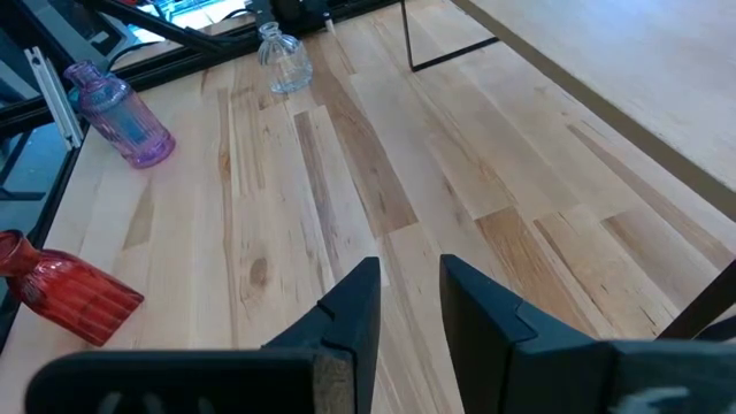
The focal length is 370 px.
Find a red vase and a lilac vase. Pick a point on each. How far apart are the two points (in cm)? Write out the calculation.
Red vase: at (67, 291), depth ≈ 29.5 cm
Lilac vase: at (113, 108), depth ≈ 42.8 cm
Gap across the image ≈ 19.0 cm
Depth gap = 42.8 - 29.5 = 13.3 cm
Distance = sqrt(gap across the image^2 + depth gap^2) = sqrt(19.0^2 + 13.3^2) = 23.2 cm
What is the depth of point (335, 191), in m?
0.388
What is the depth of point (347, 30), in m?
0.610
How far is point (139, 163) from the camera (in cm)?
47.6
